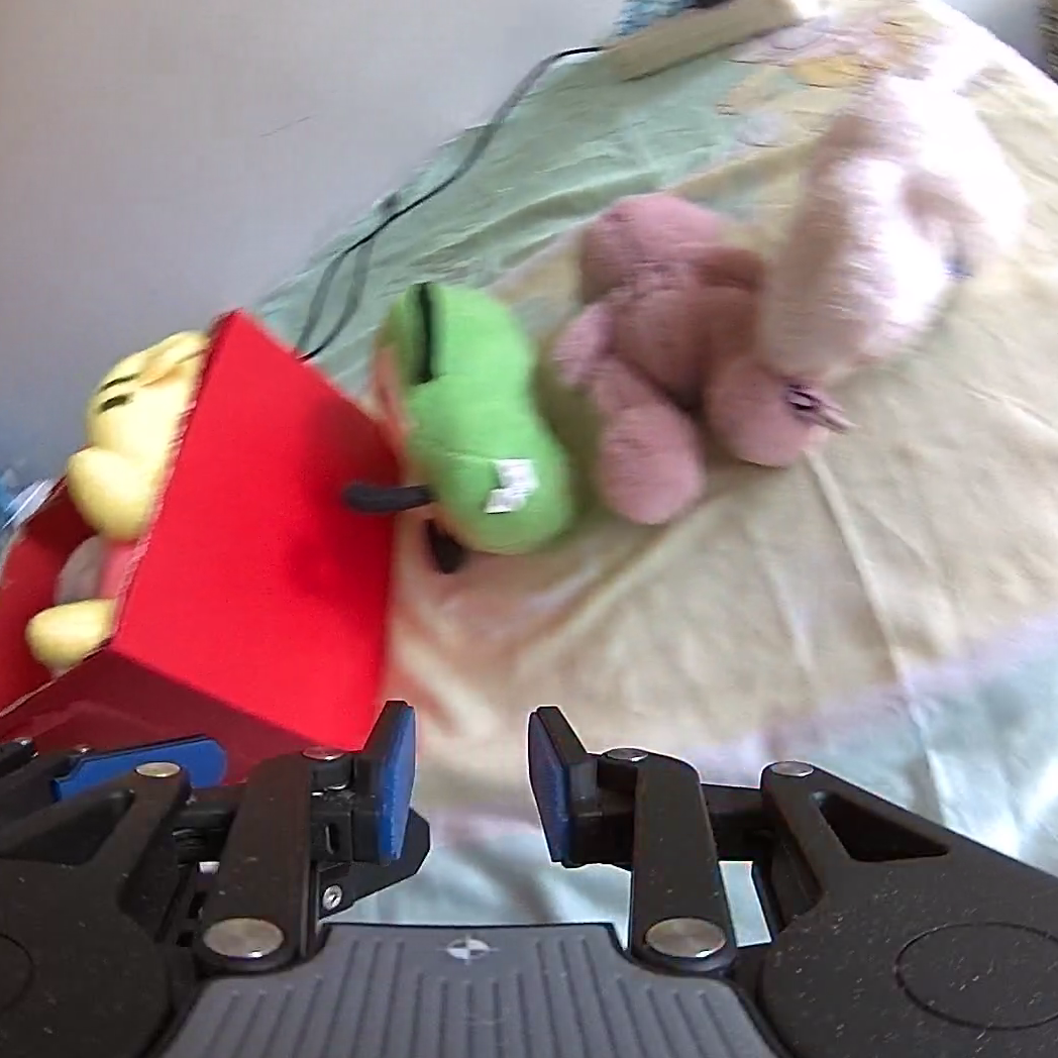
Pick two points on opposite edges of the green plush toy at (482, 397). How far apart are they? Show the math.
Real size ~ 12.0 cm
Opposite edges: (446, 570), (502, 305)
Size in the image = sqrt((502 - 446)**2 + (570 - 305)**2) = 271 px
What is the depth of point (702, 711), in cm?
22.2
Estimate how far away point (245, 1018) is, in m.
0.046
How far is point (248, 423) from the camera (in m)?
0.327
